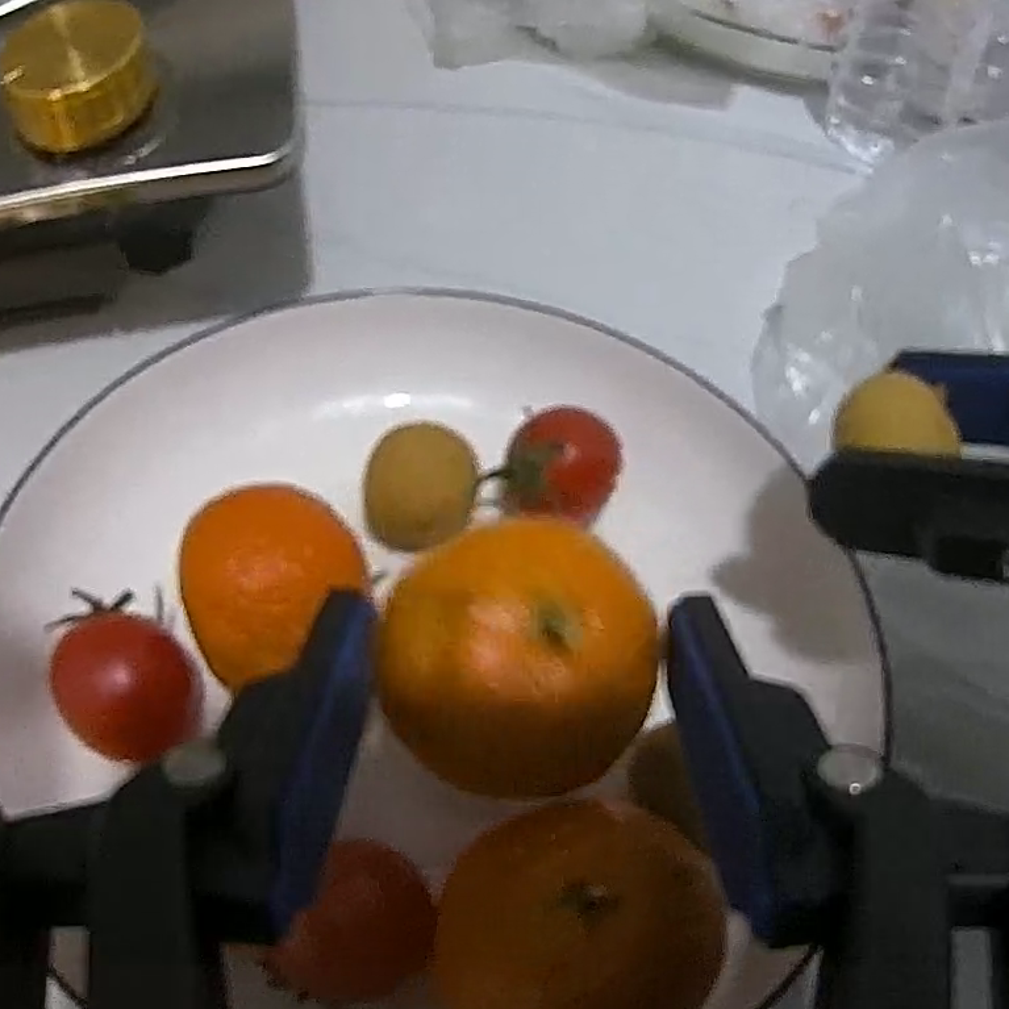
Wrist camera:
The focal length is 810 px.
Q: Going by the photo, to move the white plate at pixel (290,393) to where the orange at pixel (516,649) is, would you go right or left?
A: right
Q: In terms of width, is the orange at pixel (516,649) smaller than 7.6 cm?
A: yes
Q: To reach where the orange at pixel (516,649) sits, must the white plate at pixel (290,393) move closer to the camera or farther from the camera?
A: closer
Q: Picture-wise, does getting the white plate at pixel (290,393) to the orange at pixel (516,649) require moving it down or up?
A: down
